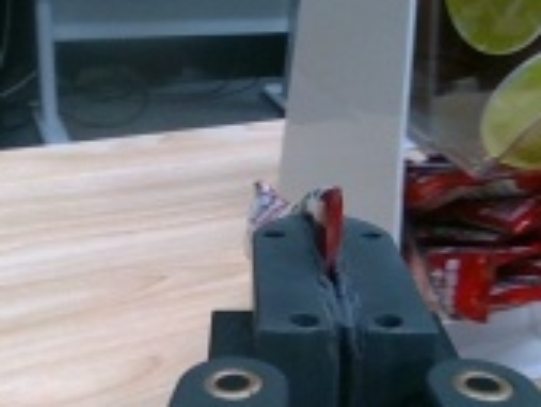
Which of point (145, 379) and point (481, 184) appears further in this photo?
point (145, 379)

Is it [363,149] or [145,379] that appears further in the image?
[145,379]

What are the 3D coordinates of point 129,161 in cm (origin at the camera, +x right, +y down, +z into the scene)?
(-10.2, -3.0, 50.0)

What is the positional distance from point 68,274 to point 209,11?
1.693 meters

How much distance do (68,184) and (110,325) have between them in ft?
0.471

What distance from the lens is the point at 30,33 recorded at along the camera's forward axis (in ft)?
5.804

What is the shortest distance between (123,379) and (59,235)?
0.411ft

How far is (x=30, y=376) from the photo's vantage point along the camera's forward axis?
31.7 centimetres

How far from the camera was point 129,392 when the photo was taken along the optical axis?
1.042 feet

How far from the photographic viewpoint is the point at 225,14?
2007mm

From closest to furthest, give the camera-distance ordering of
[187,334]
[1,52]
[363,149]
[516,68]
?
[516,68] → [363,149] → [187,334] → [1,52]

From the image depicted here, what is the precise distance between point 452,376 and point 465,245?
8.52 inches

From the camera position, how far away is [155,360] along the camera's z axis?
13.26 inches

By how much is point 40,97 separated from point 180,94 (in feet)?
1.667

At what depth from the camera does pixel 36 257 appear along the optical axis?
1.292 ft

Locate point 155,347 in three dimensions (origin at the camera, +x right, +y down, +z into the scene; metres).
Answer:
(-0.058, 0.072, 0.344)

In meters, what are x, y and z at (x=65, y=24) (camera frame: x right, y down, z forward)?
(-0.516, -0.449, 1.749)

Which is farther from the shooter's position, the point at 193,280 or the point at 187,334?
the point at 193,280

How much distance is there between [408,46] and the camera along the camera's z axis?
26.2cm

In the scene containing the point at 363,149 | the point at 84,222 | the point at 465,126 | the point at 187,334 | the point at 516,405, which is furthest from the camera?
the point at 84,222

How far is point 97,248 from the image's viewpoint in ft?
1.342

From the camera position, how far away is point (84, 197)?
17.90 inches

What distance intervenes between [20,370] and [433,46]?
232 millimetres
